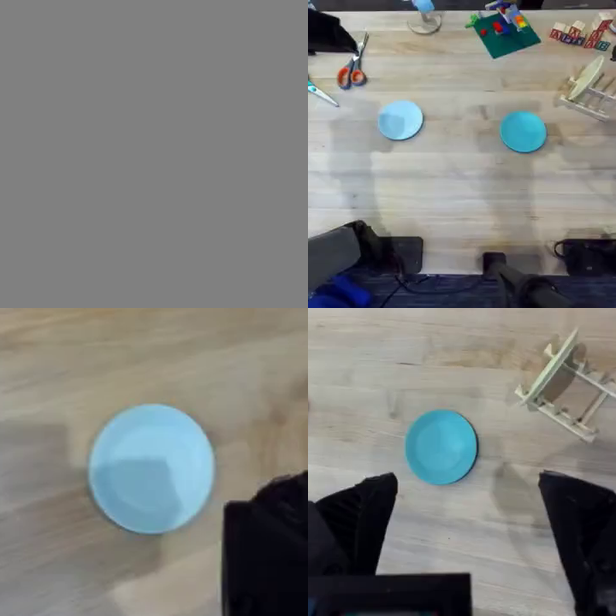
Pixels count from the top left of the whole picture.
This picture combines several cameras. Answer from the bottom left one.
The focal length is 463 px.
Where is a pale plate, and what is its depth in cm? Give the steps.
Pixel: (150, 467)
Endpoints: (150, 404), (150, 534)
Size in pixels = 534 - 404 = 130 px
Actual size ≈ 11.5 cm
Distance from the camera = focal length * actual size / size in pixels = 463 * 11.5 / 130 = 41.0 cm
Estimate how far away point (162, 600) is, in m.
0.414
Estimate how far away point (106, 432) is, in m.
0.396
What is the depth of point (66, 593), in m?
0.378
